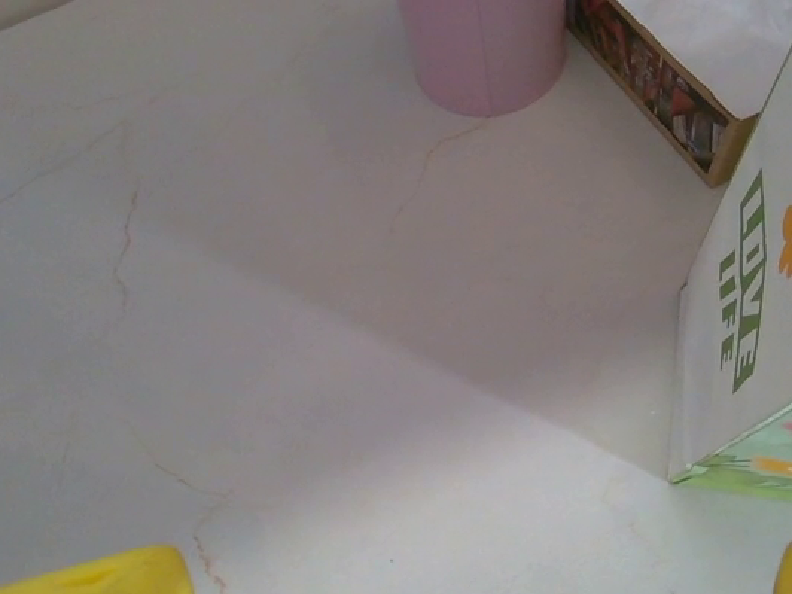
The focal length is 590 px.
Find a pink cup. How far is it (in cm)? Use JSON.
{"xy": [489, 55], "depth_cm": 34.5}
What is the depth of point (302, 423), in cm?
32.9
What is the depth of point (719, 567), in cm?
27.7
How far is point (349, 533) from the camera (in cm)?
30.4
